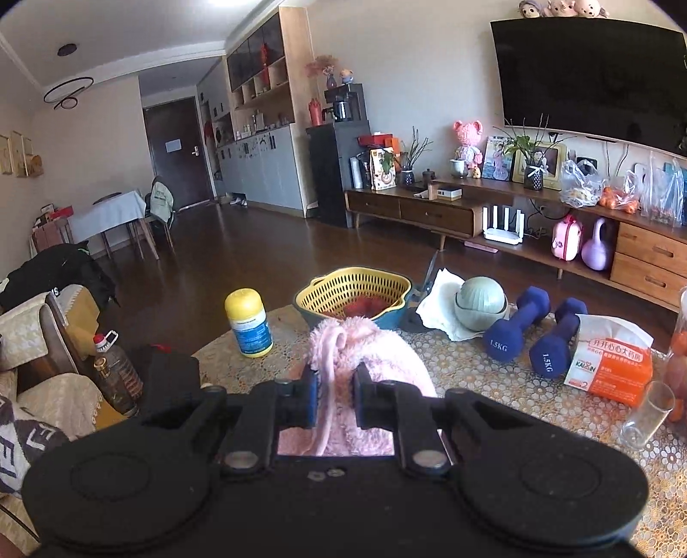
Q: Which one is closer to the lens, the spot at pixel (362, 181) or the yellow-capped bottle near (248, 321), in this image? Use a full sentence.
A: Depth-wise, of the spot at pixel (362, 181) and the yellow-capped bottle near (248, 321), the nearer is the yellow-capped bottle near (248, 321).
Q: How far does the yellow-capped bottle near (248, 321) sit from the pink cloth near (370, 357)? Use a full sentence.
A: The distance from the pink cloth near (370, 357) to the yellow-capped bottle near (248, 321) is 0.39 m.
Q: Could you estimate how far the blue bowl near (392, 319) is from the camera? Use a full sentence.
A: Seen from the camera, the blue bowl near (392, 319) lies at a depth of 0.50 m.
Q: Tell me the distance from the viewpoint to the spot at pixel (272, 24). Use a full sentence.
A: The camera sees the spot at pixel (272, 24) at a depth of 2.43 m.
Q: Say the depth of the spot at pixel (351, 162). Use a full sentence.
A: The camera depth at the spot at pixel (351, 162) is 2.41 m.
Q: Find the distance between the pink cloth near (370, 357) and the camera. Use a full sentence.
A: The distance between the lens and the pink cloth near (370, 357) is 0.13 m.
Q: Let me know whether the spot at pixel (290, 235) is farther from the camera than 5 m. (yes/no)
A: No.
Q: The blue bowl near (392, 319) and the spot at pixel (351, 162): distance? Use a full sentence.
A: The straight-line distance between the blue bowl near (392, 319) and the spot at pixel (351, 162) is 2.19 m.
